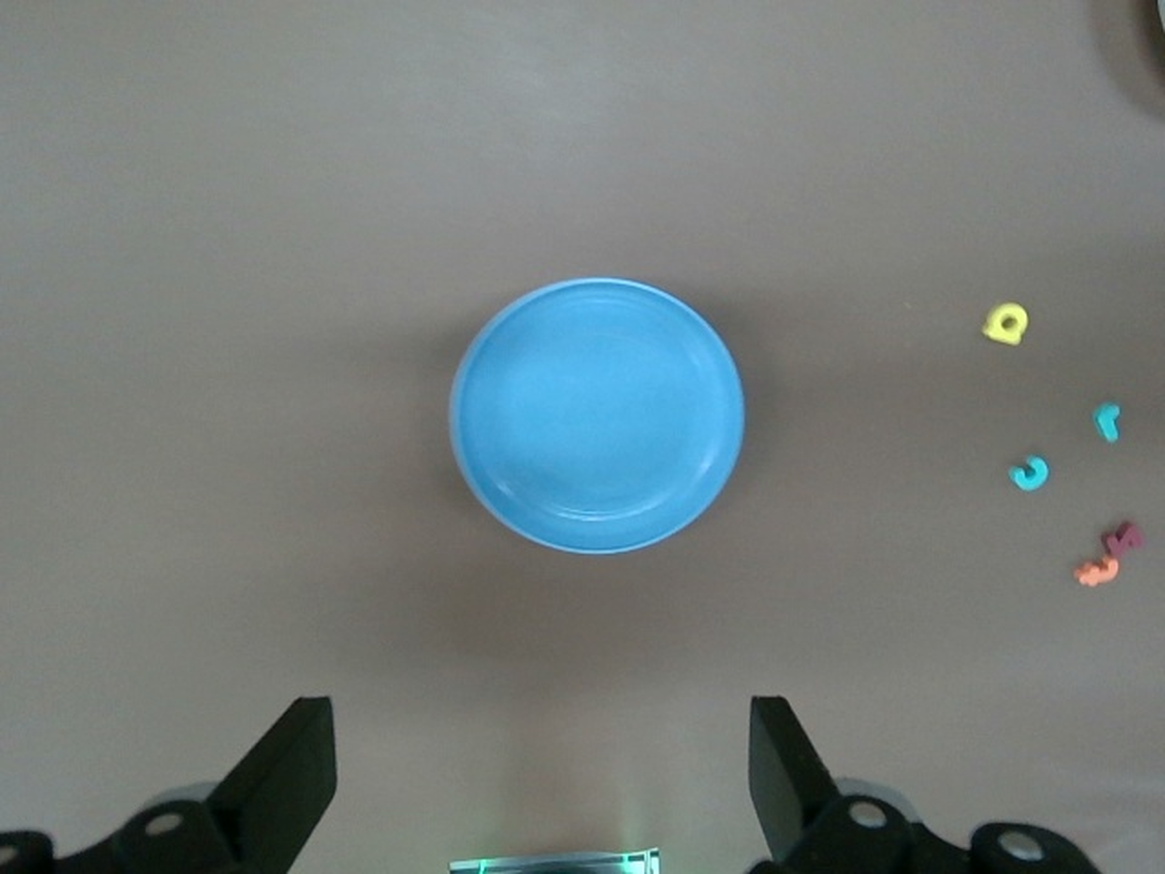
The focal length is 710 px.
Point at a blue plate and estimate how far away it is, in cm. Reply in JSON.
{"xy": [596, 408], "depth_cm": 49.8}
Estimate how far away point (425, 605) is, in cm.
55.2
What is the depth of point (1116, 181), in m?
0.462
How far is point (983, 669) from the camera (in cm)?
59.1
